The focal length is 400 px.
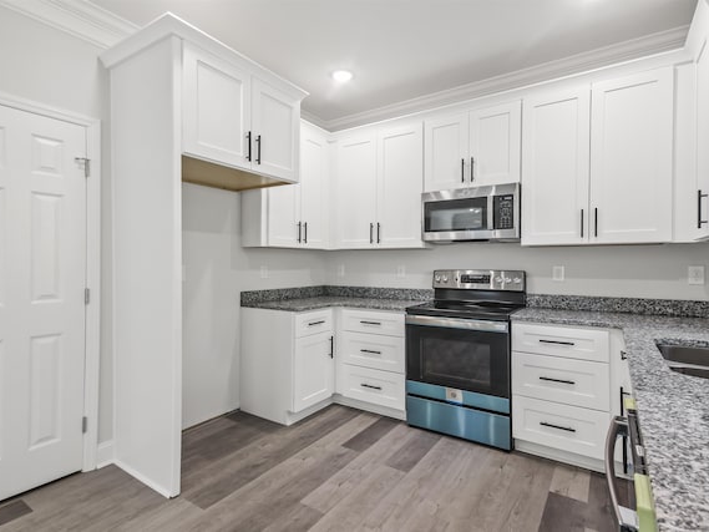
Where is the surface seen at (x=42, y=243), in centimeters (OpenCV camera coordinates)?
(-171, -12, 222)

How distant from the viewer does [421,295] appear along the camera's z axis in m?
3.68

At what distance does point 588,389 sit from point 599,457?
0.39 metres

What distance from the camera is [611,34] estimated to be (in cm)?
255

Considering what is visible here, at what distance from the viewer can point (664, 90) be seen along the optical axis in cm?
236

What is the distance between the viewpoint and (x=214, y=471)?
243 cm

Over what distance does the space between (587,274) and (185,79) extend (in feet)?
9.63

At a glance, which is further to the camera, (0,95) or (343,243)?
(343,243)

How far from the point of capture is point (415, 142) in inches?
131

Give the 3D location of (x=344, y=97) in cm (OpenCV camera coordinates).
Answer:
(-9, -151, 357)

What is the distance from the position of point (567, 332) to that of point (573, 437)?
25.5 inches

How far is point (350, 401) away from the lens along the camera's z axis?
3.47 metres

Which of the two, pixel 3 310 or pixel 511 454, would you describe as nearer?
pixel 3 310

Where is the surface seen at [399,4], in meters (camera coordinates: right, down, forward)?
(0.26, -1.50, 2.29)

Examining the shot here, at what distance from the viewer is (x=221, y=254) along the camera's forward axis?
3.25m

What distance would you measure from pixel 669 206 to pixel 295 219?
264 centimetres

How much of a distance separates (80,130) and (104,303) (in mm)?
1034

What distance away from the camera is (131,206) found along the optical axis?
7.81 feet

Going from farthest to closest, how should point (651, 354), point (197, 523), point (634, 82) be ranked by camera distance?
point (634, 82), point (197, 523), point (651, 354)

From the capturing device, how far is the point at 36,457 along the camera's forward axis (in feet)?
7.24

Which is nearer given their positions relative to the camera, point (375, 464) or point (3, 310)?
point (3, 310)

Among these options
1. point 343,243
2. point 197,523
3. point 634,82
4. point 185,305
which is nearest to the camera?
point 197,523

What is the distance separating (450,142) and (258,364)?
2369 millimetres
